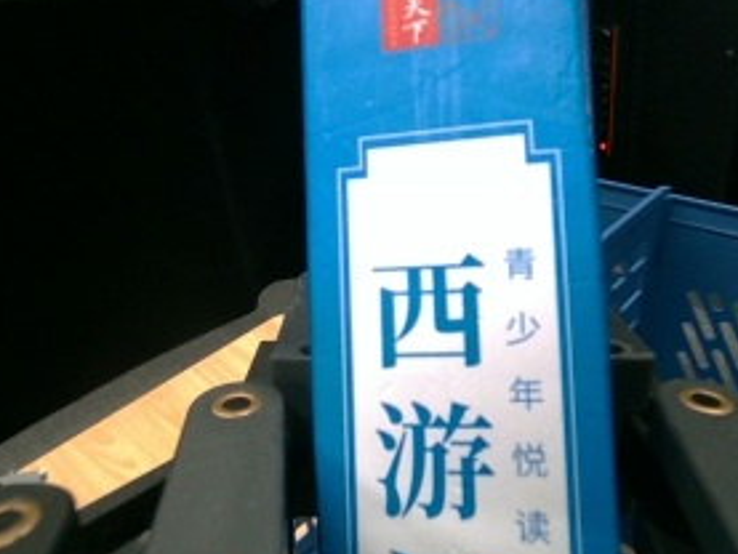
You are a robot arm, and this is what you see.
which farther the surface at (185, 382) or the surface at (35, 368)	the surface at (35, 368)
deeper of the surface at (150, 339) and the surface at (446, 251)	the surface at (150, 339)
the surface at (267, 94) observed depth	1.5 meters
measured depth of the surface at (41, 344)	1.3 meters
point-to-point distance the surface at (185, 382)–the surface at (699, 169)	1.6 meters
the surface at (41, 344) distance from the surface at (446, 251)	1.4 meters
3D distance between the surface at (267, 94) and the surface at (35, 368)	0.9 meters
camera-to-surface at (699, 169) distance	1.6 meters
